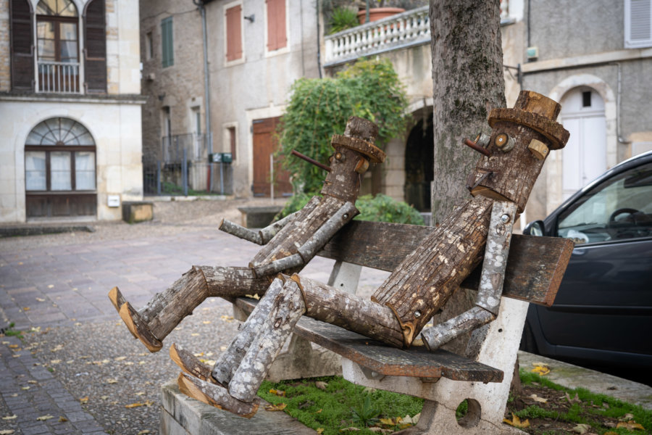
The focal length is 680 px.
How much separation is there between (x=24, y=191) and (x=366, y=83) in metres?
9.19

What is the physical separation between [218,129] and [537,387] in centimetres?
1954

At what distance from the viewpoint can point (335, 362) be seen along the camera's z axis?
12.5 ft

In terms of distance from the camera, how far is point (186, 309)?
291 centimetres

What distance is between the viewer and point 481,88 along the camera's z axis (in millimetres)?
3369

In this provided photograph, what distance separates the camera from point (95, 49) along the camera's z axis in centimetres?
1769

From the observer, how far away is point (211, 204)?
1889cm

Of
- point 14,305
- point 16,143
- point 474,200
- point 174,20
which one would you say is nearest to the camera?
point 474,200

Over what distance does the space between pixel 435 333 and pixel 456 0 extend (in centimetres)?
180

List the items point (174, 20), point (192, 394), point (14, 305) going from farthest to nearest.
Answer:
point (174, 20) → point (14, 305) → point (192, 394)

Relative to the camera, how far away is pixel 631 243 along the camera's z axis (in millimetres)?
3773

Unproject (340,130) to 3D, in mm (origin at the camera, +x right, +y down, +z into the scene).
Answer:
(275, -1697, 13125)

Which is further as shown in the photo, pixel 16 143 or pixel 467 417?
pixel 16 143

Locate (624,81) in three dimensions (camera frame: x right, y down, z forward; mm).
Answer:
(5315, -2416, 12008)

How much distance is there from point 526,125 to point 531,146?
3.2 inches

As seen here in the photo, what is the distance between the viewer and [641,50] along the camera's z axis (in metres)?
11.7

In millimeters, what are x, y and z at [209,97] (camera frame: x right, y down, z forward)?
(-3889, -4010, 22578)

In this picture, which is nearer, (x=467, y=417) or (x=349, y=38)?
(x=467, y=417)

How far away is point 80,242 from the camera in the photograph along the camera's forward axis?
13.2 meters

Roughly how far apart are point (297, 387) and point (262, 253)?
768 millimetres

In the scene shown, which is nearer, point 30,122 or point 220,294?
point 220,294

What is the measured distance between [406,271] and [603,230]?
217cm

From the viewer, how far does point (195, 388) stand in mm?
2115
